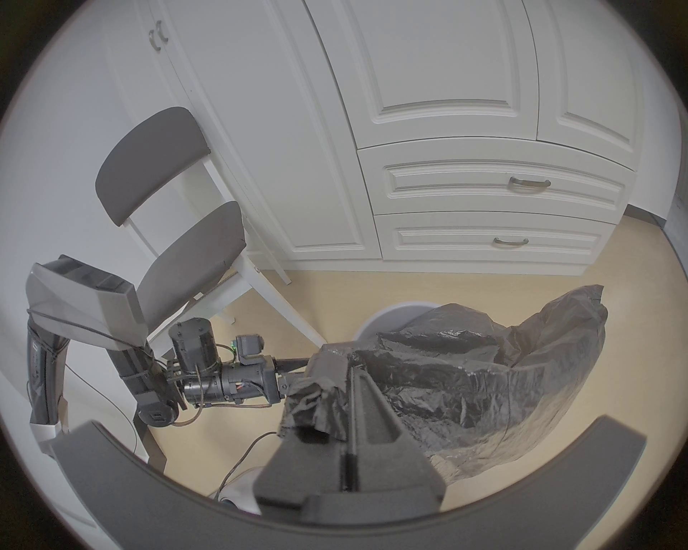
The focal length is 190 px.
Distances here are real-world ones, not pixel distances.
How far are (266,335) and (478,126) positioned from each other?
88.7cm

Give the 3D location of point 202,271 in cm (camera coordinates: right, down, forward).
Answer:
(-22.0, -0.6, 24.5)

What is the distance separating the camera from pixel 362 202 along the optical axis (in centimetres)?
47.8

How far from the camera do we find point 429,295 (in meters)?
0.583

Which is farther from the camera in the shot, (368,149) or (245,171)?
(245,171)

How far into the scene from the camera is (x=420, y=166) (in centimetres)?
35.8

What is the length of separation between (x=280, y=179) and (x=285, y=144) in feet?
0.357

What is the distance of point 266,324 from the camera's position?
710 mm

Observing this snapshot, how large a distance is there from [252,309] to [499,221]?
0.962m

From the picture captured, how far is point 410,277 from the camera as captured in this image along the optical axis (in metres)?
0.649

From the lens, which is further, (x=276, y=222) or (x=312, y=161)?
(x=276, y=222)

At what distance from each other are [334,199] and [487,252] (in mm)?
481

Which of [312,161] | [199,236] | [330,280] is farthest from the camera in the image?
[330,280]

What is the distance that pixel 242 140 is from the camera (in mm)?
395

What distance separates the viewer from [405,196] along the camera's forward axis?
1.410ft

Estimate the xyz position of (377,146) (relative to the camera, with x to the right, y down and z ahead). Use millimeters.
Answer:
(73, -280, 351)

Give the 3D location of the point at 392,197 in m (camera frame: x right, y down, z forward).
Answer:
(0.124, -0.199, 0.443)

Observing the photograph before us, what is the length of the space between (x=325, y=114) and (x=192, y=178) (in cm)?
56.7

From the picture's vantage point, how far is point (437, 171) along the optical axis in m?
0.355

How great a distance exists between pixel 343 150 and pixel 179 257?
1.466 ft

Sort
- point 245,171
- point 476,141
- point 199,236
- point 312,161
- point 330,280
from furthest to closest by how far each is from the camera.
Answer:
point 330,280
point 245,171
point 312,161
point 199,236
point 476,141

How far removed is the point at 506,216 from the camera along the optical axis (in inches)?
14.51
